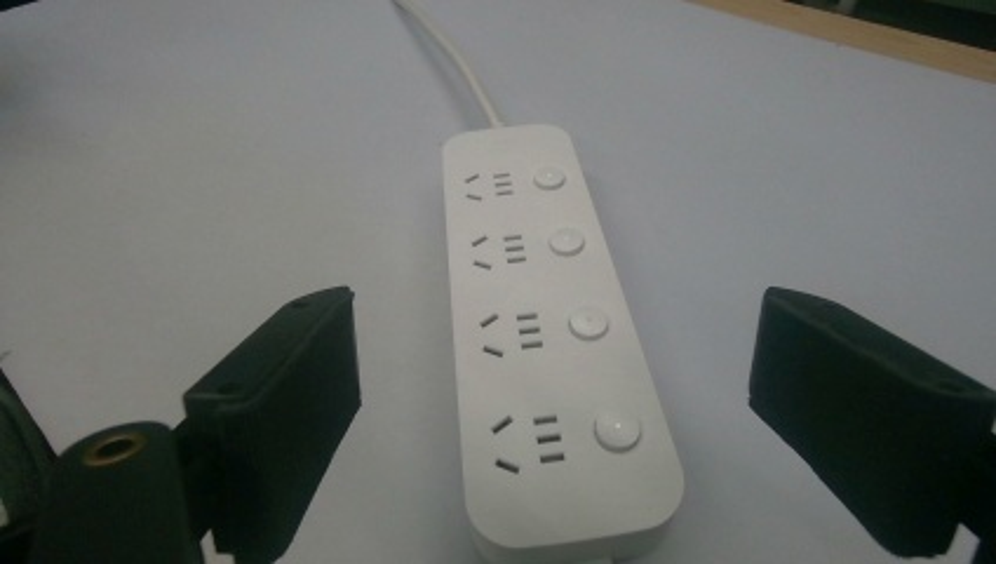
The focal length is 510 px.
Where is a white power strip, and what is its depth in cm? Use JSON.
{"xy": [571, 468], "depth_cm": 15.7}
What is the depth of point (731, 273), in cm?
24.5
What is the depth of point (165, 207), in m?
0.288
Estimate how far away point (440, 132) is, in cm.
32.3
